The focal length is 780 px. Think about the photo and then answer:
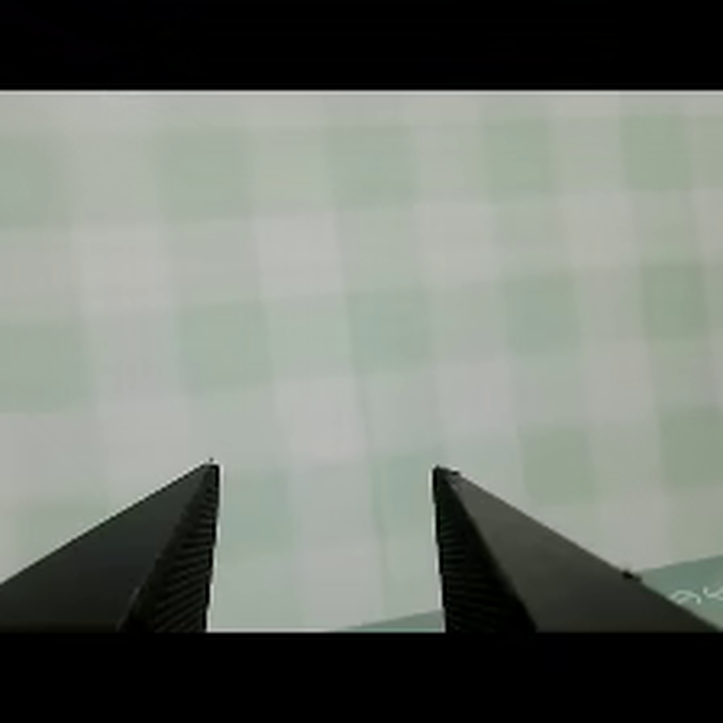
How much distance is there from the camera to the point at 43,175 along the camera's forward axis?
0.319 meters

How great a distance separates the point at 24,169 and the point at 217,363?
4.39 inches

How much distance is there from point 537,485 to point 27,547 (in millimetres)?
227

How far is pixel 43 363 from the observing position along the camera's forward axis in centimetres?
31.6

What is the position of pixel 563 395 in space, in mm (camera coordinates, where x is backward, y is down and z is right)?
(-372, 10, 108)

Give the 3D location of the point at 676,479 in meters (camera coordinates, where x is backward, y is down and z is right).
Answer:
(-0.387, 0.053, 0.169)

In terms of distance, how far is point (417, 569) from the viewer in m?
0.353

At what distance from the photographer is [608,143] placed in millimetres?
382

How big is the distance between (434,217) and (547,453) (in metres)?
0.124

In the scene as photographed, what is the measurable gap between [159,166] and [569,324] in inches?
8.00

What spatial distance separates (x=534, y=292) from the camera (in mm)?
370

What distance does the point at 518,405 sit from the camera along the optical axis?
36.6 cm

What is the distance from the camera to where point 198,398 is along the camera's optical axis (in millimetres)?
330

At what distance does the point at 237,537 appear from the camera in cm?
33.3

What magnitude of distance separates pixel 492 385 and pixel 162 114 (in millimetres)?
190

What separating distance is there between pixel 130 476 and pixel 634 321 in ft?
0.819

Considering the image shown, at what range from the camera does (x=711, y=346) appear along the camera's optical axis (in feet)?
1.288

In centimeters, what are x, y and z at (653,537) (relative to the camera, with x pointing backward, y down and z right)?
(-38.3, 8.1, 15.6)
